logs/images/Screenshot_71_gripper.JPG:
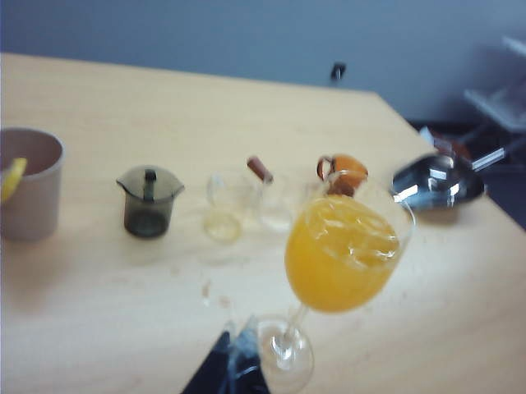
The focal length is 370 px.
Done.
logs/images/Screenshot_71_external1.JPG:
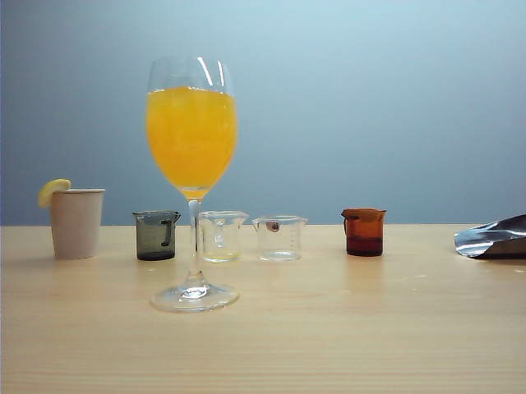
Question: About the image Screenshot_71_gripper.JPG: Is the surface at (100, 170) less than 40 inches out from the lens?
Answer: Yes.

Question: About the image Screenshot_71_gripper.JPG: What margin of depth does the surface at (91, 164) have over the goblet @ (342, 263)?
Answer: Roughly 10.0 inches.

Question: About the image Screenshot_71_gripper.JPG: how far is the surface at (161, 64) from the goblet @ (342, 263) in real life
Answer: Somewhere around 72.4 inches.

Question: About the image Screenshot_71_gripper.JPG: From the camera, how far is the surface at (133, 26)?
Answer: Roughly 65.1 inches.

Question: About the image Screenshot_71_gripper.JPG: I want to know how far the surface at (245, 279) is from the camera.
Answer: I'd say 16.6 inches.

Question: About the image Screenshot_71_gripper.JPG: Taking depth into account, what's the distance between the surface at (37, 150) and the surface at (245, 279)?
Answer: Roughly 9.8 inches.

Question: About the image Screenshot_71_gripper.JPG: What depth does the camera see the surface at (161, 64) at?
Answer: That's 72.2 inches.

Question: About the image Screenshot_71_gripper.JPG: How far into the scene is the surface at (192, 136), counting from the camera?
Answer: Roughly 23.8 inches from the viewpoint.

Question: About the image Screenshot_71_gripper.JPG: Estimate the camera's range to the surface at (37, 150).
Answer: 14.6 inches from the camera.

